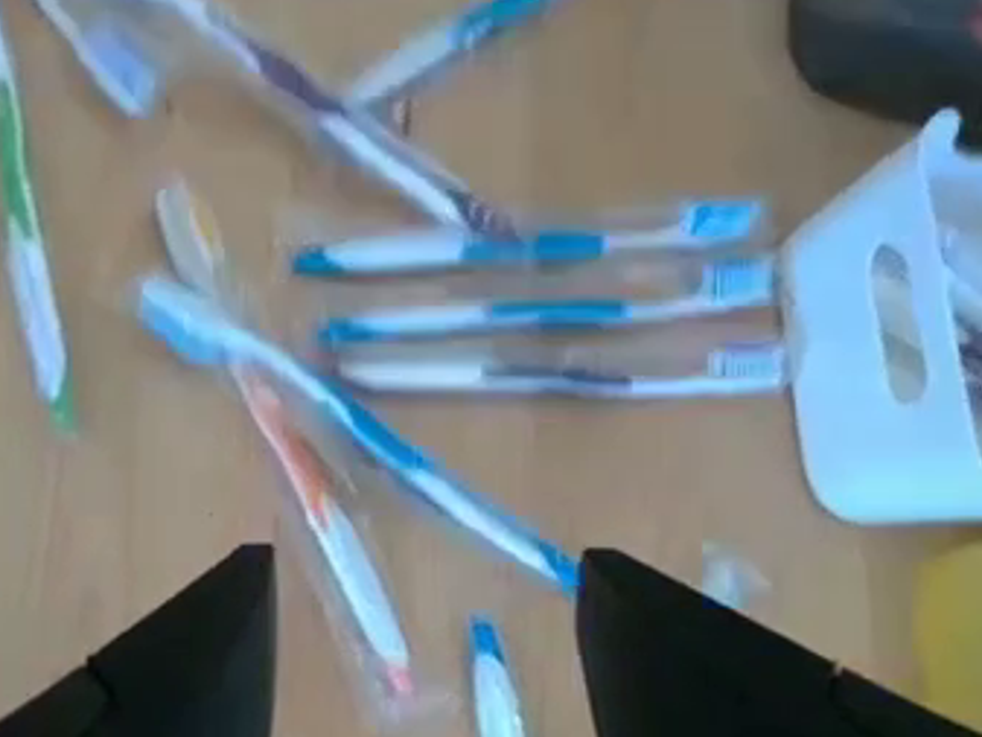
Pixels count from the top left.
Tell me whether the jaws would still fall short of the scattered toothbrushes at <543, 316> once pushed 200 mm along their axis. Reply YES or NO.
YES.
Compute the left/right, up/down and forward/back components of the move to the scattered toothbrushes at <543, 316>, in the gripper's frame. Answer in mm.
59 right, 27 down and 241 forward
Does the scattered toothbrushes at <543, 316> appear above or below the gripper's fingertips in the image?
Above.
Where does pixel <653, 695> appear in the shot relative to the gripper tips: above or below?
Below.
